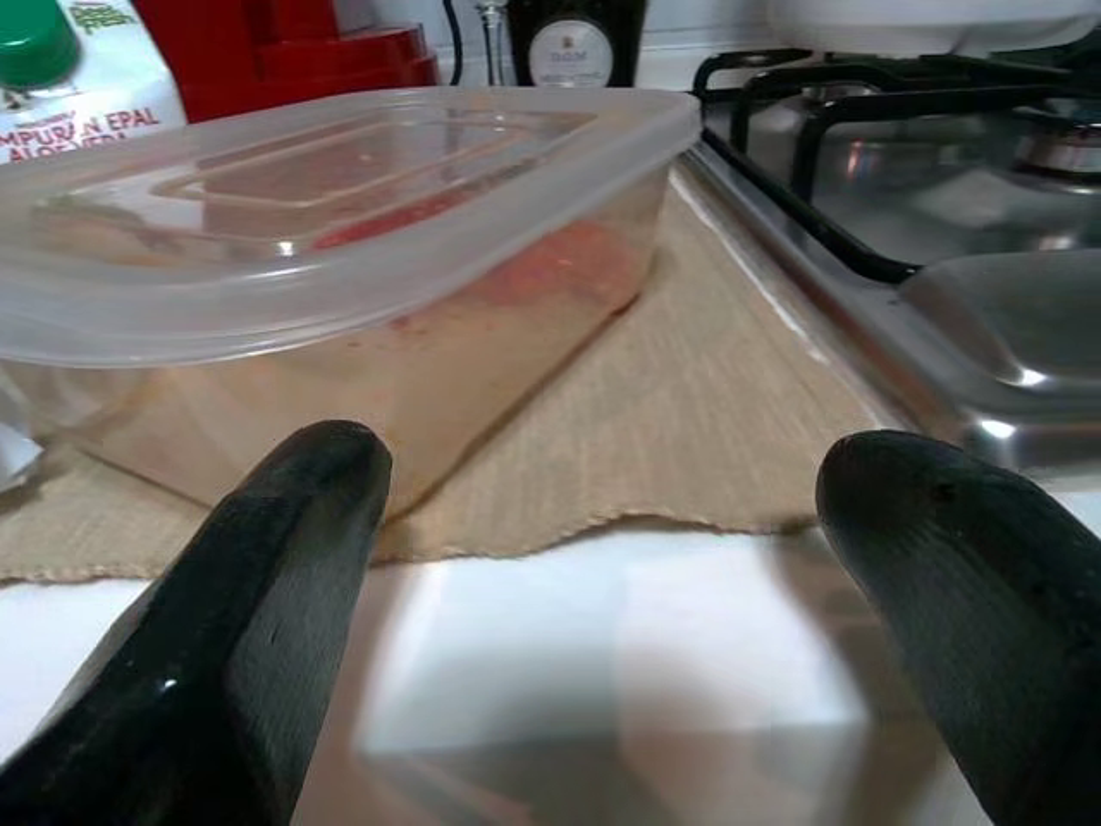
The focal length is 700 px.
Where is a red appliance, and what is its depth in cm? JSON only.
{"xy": [243, 55], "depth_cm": 36.9}
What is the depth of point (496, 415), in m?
0.158
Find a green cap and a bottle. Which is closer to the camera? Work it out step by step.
Green cap: at (40, 50), depth ≈ 18.5 cm
Bottle: at (568, 42), depth ≈ 46.0 cm
Compare the depths: 18.5 < 46.0
Answer: green cap
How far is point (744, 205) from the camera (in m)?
0.285
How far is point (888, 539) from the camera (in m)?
0.086
